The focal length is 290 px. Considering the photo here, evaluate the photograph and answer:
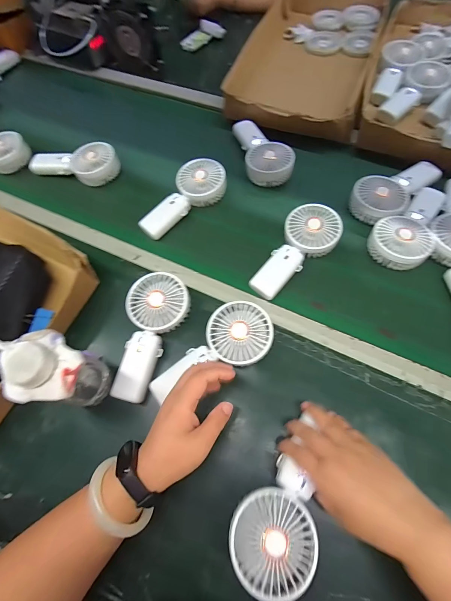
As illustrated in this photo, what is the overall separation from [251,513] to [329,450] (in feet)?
0.34

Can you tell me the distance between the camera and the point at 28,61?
0.79 meters

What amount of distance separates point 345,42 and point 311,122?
1.142 ft

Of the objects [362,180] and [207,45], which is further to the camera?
[207,45]

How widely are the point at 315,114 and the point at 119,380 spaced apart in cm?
59.6

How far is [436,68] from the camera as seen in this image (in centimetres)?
59.9

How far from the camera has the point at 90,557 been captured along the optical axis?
0.902ft

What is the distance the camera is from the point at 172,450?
0.28 meters

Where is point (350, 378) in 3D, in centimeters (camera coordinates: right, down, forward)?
(17.2, 10.7, 40.1)

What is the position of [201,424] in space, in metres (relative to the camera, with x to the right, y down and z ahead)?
(-0.025, 0.128, 0.301)

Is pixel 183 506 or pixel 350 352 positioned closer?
pixel 183 506

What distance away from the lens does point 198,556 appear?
1.122 feet

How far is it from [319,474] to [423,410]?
0.18 metres

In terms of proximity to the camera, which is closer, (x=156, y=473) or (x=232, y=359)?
(x=156, y=473)

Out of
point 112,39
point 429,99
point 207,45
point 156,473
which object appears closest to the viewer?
point 156,473

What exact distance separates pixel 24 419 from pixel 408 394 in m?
0.52

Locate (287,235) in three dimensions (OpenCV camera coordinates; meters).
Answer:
(0.102, -0.107, 0.481)

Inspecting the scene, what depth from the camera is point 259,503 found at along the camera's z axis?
30.6 centimetres

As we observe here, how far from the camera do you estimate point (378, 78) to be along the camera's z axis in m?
0.63

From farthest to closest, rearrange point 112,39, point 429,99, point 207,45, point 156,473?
point 207,45
point 112,39
point 429,99
point 156,473

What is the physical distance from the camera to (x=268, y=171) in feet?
1.78

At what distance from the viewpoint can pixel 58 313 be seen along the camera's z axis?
16.49 inches

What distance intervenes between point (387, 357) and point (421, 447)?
0.379 ft
